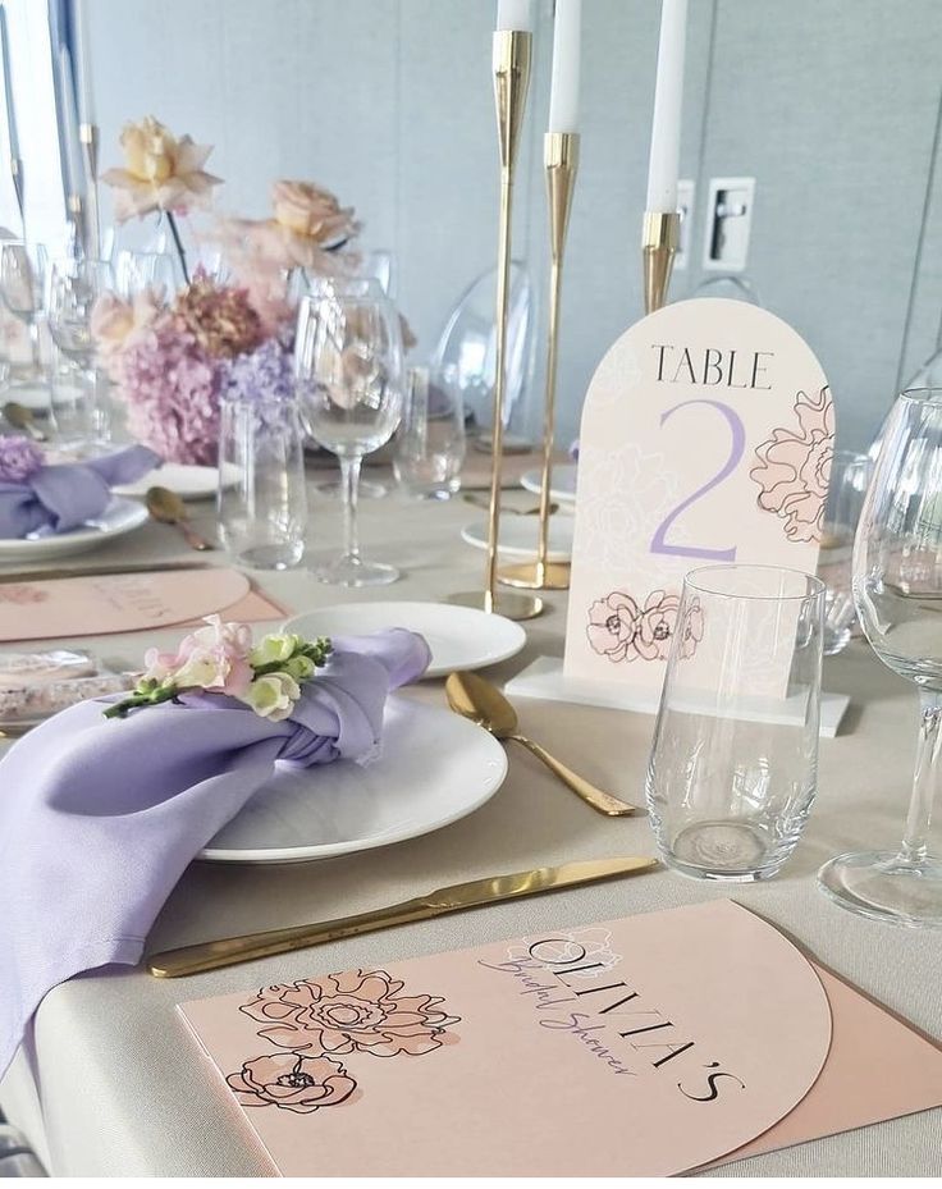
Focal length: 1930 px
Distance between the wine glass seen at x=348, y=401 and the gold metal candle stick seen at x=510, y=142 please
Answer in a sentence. The gold metal candle stick seen at x=510, y=142 lies at a distance from the wine glass seen at x=348, y=401 of about 20.0cm.
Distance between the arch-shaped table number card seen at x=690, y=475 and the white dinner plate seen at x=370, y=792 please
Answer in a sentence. The white dinner plate seen at x=370, y=792 lies at a distance from the arch-shaped table number card seen at x=690, y=475 of about 25.2cm.
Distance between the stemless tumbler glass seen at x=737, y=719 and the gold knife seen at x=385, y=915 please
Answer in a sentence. The gold knife seen at x=385, y=915 lies at a distance from the stemless tumbler glass seen at x=737, y=719 of about 16.4cm.
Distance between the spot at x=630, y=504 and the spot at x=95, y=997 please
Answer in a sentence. The spot at x=95, y=997 lies at a distance from the spot at x=630, y=504 of about 40.8cm.
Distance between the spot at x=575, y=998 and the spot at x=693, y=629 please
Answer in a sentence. The spot at x=693, y=629 lies at a distance from the spot at x=575, y=998 of about 16.3cm.
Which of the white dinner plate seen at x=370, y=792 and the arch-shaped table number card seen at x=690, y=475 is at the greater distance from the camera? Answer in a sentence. Between the white dinner plate seen at x=370, y=792 and the arch-shaped table number card seen at x=690, y=475, the more distant from the lens is the arch-shaped table number card.
